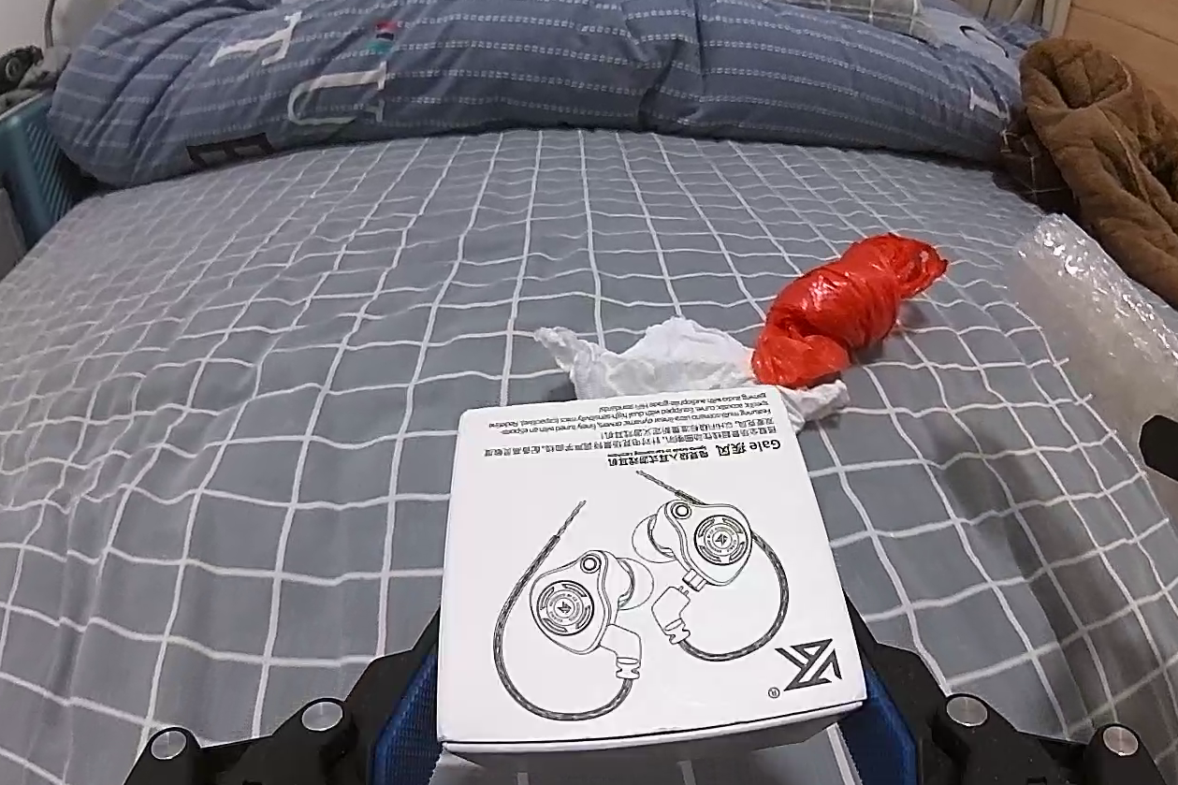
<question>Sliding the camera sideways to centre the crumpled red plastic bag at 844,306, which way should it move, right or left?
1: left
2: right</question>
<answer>2</answer>
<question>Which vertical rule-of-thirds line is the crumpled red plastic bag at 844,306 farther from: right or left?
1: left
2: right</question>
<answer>1</answer>
